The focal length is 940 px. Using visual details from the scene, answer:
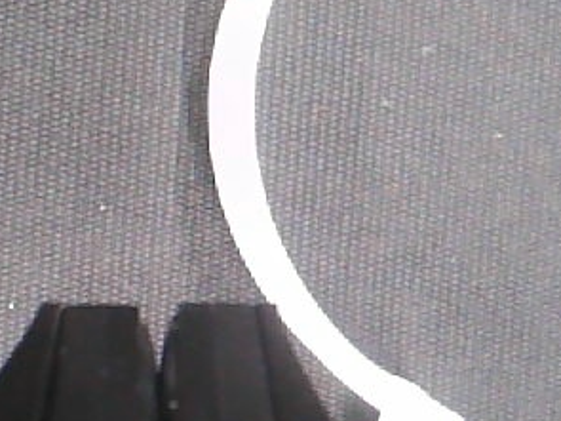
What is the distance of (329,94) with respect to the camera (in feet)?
0.76

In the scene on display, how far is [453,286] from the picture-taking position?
0.25 meters

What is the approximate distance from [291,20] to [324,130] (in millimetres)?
28

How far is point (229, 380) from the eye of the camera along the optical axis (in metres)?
0.09

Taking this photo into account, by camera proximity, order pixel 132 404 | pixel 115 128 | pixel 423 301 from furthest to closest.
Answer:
pixel 423 301
pixel 115 128
pixel 132 404

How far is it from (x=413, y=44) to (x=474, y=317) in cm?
6.9

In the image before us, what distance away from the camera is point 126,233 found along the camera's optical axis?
0.23 metres

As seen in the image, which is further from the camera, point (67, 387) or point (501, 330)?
point (501, 330)

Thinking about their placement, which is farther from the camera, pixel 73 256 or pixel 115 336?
pixel 73 256

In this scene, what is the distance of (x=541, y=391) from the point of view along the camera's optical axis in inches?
10.03

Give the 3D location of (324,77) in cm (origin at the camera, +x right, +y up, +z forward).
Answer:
(1.1, 3.2, 23.1)

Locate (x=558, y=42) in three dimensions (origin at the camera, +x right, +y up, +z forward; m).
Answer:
(0.067, 0.042, 0.240)

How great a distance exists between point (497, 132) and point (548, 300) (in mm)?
44

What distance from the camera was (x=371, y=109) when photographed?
234 mm

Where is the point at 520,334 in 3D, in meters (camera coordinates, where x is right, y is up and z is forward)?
(0.058, -0.030, 0.251)

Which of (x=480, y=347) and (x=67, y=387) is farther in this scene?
(x=480, y=347)

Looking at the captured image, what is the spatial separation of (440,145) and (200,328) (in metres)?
0.15

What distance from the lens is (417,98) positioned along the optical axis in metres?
0.23

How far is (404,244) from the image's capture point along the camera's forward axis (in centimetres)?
24.1

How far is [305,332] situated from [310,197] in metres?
0.03

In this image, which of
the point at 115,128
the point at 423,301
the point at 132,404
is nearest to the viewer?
the point at 132,404

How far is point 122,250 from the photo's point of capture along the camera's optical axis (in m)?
0.23

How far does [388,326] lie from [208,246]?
1.93 inches
